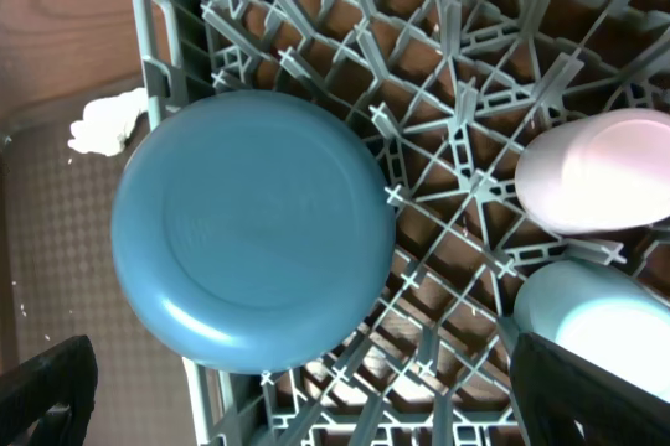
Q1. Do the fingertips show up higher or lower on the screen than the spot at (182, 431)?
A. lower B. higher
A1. B

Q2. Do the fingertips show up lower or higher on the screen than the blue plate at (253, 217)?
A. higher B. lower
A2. B

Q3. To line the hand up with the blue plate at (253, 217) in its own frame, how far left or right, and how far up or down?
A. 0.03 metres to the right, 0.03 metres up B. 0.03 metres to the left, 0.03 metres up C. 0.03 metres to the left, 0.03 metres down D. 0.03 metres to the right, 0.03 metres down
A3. C

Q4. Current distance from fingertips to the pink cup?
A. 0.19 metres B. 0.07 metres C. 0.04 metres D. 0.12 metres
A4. A

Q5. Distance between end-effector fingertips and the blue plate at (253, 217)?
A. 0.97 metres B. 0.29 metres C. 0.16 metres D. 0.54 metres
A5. C

